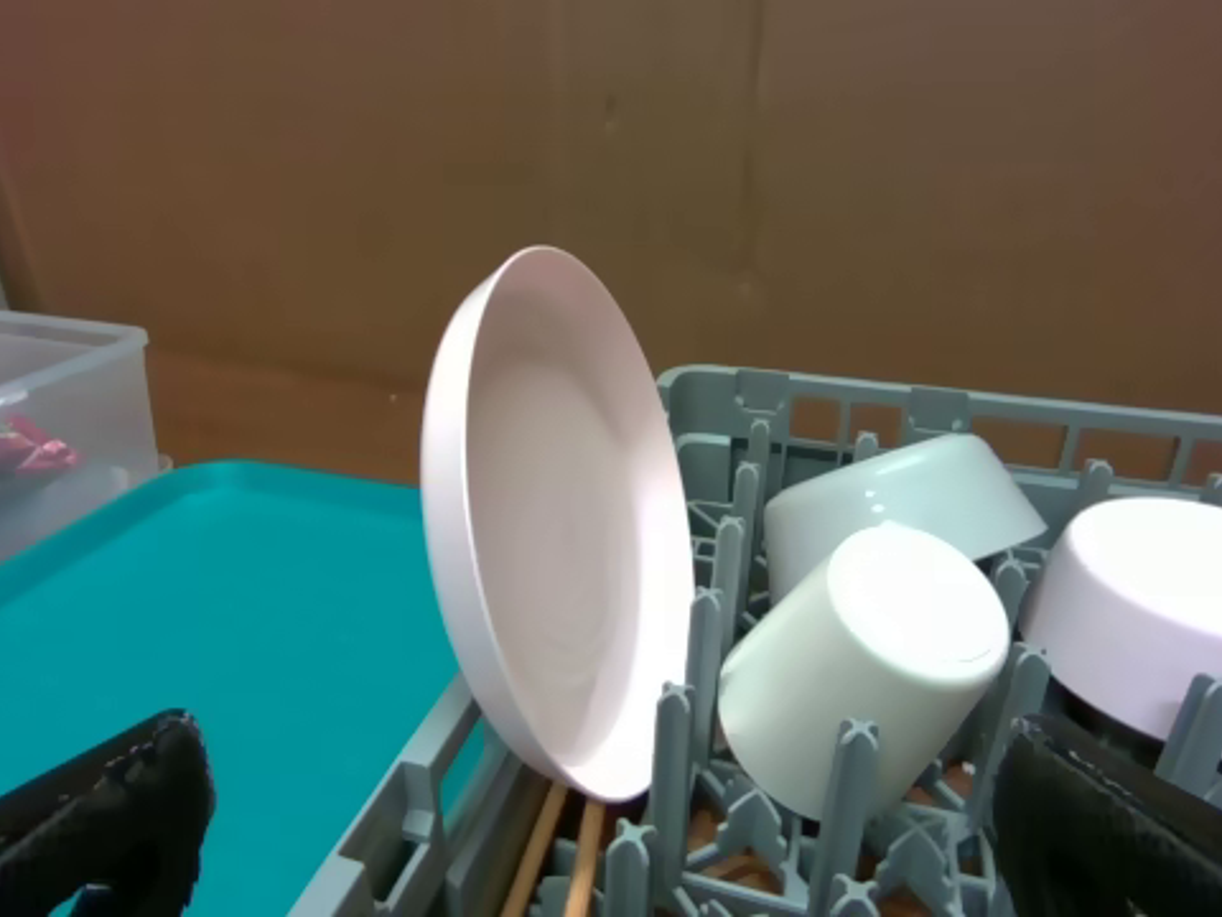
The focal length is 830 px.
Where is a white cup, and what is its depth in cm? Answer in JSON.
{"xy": [879, 645], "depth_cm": 22.9}
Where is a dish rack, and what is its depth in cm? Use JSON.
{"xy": [421, 862], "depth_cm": 20.4}
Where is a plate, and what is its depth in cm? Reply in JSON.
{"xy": [558, 531], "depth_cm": 30.2}
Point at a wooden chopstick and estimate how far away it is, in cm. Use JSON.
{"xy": [540, 839], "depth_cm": 26.8}
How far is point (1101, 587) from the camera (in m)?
0.293
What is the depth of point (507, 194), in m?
0.629
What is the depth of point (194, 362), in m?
0.801
